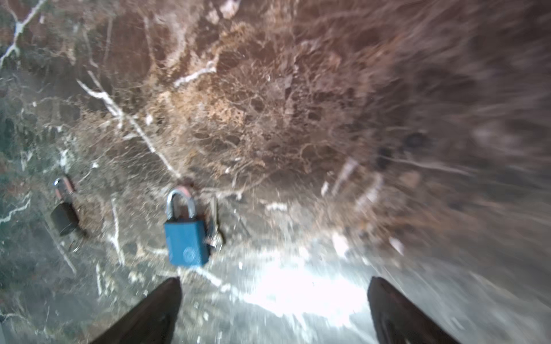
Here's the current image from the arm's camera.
When the blue padlock at column 186, row 241 is dragged toward the photo's centre, which side of it trails, left or right? Answer in JSON. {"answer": "left"}
A person stands in front of the camera, facing it. Which of their hands, right or left, is farther from the blue padlock at column 186, row 241? Answer in JSON. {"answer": "left"}
